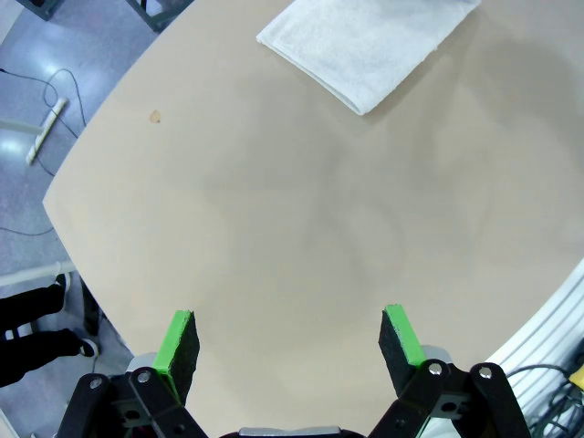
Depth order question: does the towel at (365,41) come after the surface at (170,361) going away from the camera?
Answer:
yes
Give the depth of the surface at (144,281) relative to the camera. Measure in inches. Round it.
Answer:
The surface at (144,281) sits about 16in away.
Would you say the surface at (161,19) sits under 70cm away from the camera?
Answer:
no
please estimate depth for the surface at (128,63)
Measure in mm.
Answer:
Approximately 1391mm.
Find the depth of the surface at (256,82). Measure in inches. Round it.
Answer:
It's 14in away.
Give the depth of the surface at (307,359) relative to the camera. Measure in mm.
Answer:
I'd say 357mm.
